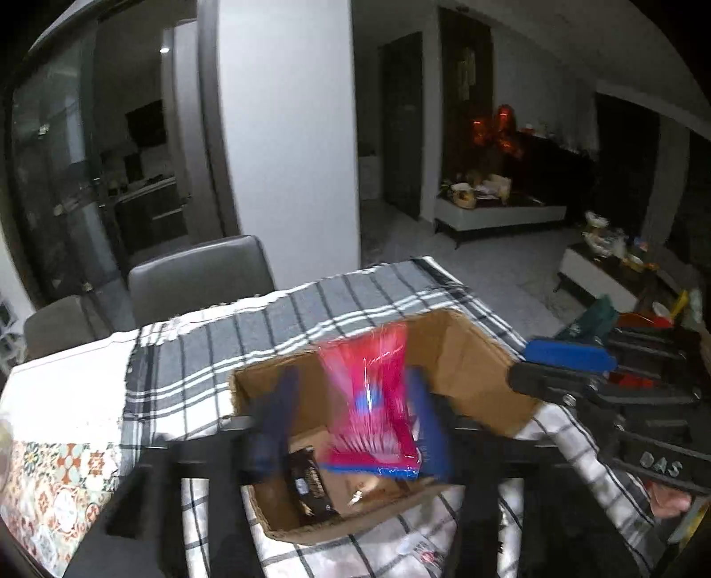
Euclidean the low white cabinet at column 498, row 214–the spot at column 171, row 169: 3.62 meters
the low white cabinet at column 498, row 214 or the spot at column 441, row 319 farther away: The low white cabinet at column 498, row 214
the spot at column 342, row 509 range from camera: 0.24 meters
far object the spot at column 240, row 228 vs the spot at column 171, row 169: The spot at column 171, row 169
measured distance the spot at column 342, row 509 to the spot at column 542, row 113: 3.76 meters
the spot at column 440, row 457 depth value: 0.07 meters
